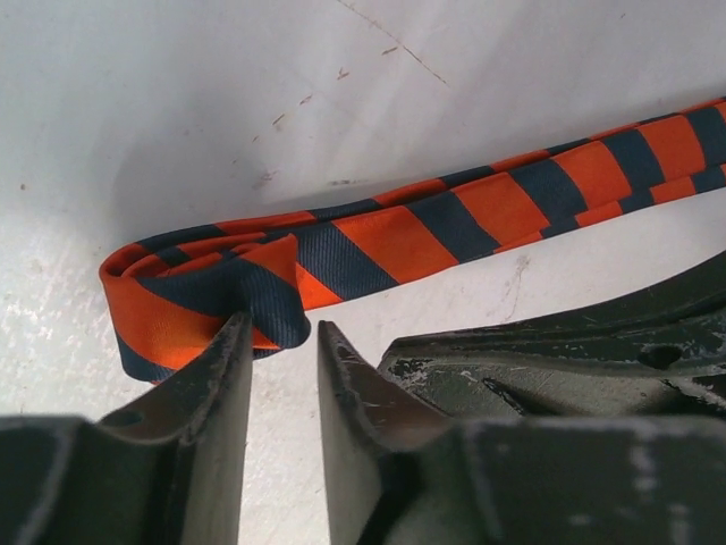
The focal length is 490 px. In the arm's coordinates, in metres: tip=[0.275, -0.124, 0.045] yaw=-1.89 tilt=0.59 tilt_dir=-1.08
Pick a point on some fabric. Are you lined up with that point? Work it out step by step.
Fabric: pixel (278, 266)
Where the gripper would land: (281, 329)
Error right in the image ≈ 0.002 m
Error up in the image ≈ 0.019 m
Image right, in the arm's axes = (cos(yaw), sin(yaw)) = (cos(-1.89), sin(-1.89)) = (-0.314, -0.949)
Image up, in the arm's axes = (-sin(yaw), cos(yaw)) = (0.949, -0.314)
Move = error right * image right + error up * image up = 0.002 * (-0.314, -0.949) + 0.019 * (0.949, -0.314) = (0.017, -0.008) m
New position = tip + move = (0.275, -0.124) + (0.017, -0.008) = (0.292, -0.132) m
Distance to move = sqrt(0.017^2 + (-0.008)^2) = 0.019 m
Lined up (within 0.02 m)? 0.019 < 0.02, so yes
